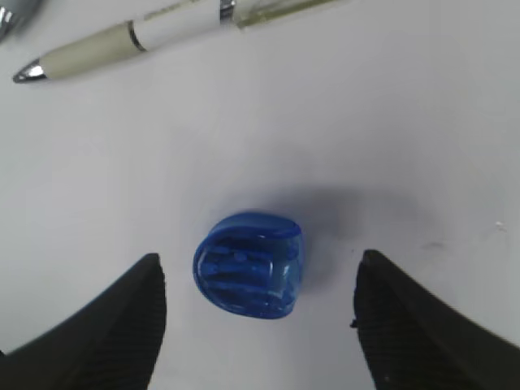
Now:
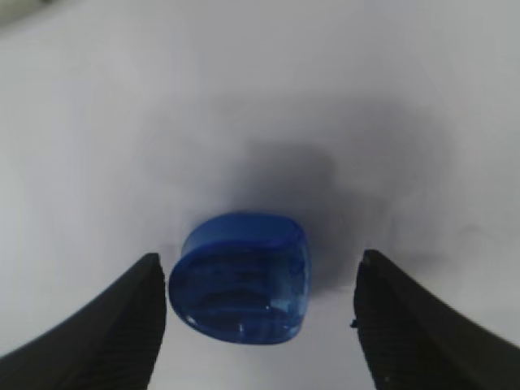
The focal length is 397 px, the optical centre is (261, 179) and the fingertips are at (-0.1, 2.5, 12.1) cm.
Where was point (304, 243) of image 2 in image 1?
[300, 238]
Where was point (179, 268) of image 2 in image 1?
[203, 246]
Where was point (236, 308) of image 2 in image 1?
[244, 285]
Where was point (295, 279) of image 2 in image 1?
[291, 264]
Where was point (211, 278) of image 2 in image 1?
[227, 258]
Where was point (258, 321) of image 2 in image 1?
[260, 298]
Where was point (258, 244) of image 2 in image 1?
[264, 232]
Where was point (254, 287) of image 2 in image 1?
[259, 269]
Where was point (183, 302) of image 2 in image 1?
[204, 276]
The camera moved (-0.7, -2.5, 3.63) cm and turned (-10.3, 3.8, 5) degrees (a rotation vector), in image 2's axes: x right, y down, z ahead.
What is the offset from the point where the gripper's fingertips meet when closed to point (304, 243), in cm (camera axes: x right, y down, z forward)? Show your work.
In image 1: (300, 238)
Lens distortion: small
Corrected for the turn = (300, 238) rotated by (10.3, -3.8, -5) degrees = (275, 164)
Disparity in y = 164 − 243 = -79 px
Pixels from centre = 164 − 179 = -15 px
Depth = (focal length × move down − pixels from centre × move ahead) / disparity = (397 × (-2.5) − (-15) × 3.63) / (-79) = (-992.5 − (-54.45)) / (-79) = -938.05 / (-79) = 11.9 cm
Right of the camera = (x − centre x) × depth / focal length = (304 − 261) × 11.9 / 397 = 1.3 cm
Down from the camera = (y − centre y) × depth / focal length = (243 − 179) × 11.9 / 397 = 1.9 cm
Offset = (right, down, depth) − fingertips = (1.3, 1.9, 11.9) − (-0.1, 2.5, 12.1) = (1.4, -0.6, -0.2) cm
Between the fingers? yes
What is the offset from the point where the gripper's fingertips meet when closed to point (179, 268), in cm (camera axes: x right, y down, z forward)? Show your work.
In image 1: (203, 246)
Lens distortion: small
Corrected for the turn = (203, 246) rotated by (10.3, -3.8, -5) degrees = (180, 180)
Disparity in y = 180 − 268 = -88 px
Pixels from centre = 180 − 179 = 1 px
Depth = (focal length × move down − pixels from centre × move ahead) / disparity = (397 × (-2.5) − 1 × 3.63) / (-88) = (-992.5 − 3.63) / (-88) = -996.13 / (-88) = 11.3 cm
Right of the camera = (x − centre x) × depth / focal length = (179 − 261) × 11.3 / 397 = -2.3 cm
Down from the camera = (y − centre y) × depth / focal length = (268 − 179) × 11.3 / 397 = 2.5 cm
Offset = (right, down, depth) − fingertips = (-2.3, 2.5, 11.3) − (-0.1, 2.5, 12.1) = (-2.2, 0.0, -0.8) cm
Between the fingers? maybe
